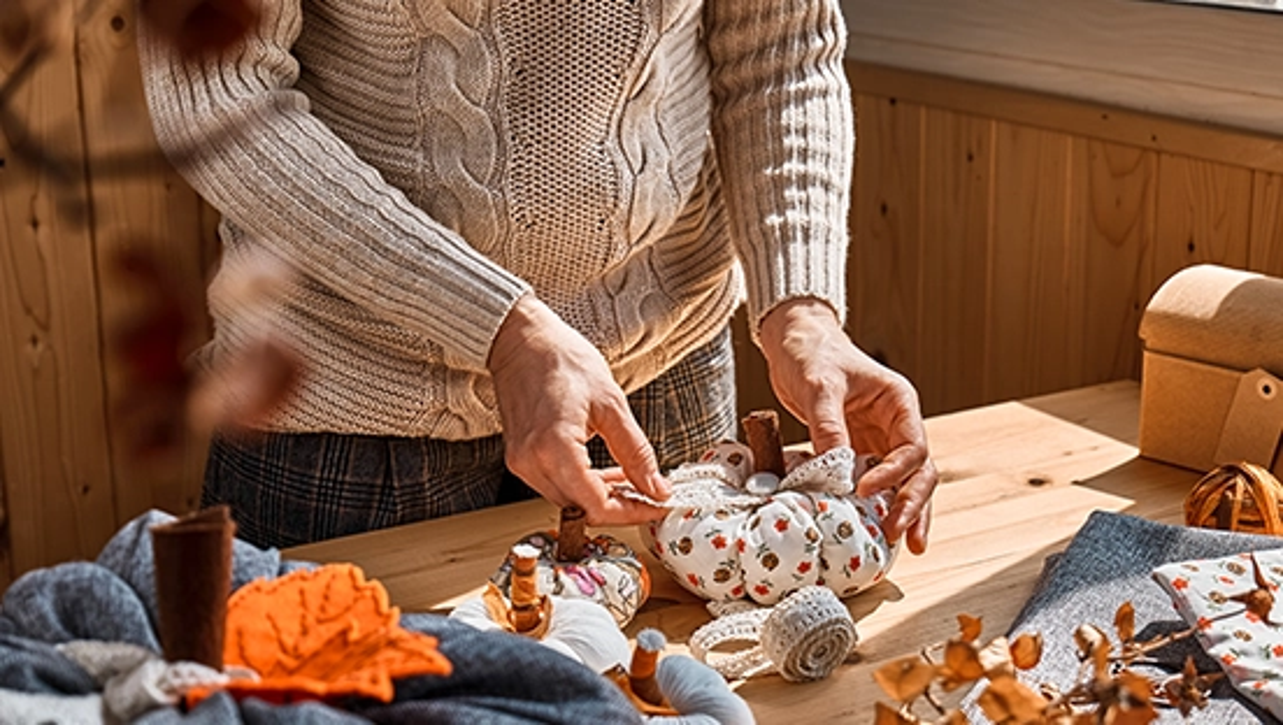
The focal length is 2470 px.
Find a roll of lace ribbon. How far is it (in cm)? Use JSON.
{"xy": [779, 637], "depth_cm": 144.5}
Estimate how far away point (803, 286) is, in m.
1.74
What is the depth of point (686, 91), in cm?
178.1
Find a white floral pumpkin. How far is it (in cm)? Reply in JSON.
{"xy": [772, 526], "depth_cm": 154.3}
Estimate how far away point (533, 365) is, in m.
1.57
